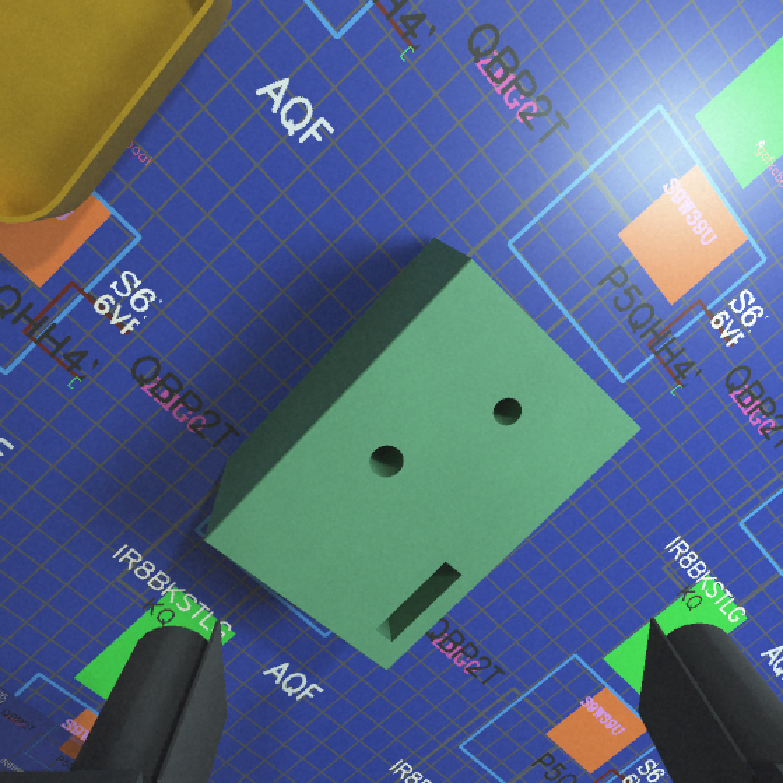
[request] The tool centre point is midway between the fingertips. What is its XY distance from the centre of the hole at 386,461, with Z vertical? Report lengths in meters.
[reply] 0.016 metres
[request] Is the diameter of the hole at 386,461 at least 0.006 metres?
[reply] yep
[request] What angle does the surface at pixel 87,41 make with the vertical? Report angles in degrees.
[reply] 90°
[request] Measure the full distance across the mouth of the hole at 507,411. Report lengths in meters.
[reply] 0.010 metres
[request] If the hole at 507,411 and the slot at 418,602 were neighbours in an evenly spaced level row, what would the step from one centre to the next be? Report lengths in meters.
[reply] 0.081 metres
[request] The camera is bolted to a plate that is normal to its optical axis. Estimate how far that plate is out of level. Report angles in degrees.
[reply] 19°
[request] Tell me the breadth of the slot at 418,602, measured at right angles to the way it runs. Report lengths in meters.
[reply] 0.009 metres
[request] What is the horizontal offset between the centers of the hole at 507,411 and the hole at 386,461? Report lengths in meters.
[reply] 0.045 metres
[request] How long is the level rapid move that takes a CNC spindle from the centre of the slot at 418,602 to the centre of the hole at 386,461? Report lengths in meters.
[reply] 0.060 metres
